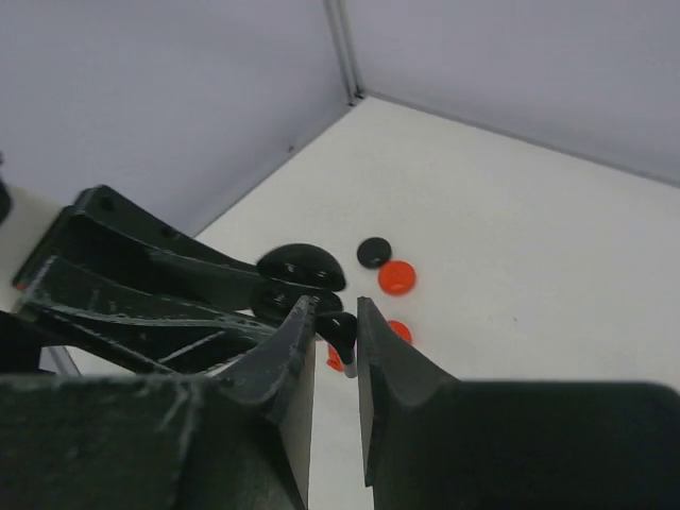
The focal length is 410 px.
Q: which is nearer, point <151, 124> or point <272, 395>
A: Point <272, 395>.
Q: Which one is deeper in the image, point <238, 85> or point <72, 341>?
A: Point <238, 85>.
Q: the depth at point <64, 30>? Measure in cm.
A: 51.1cm.
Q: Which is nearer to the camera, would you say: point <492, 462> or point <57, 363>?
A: Point <492, 462>.
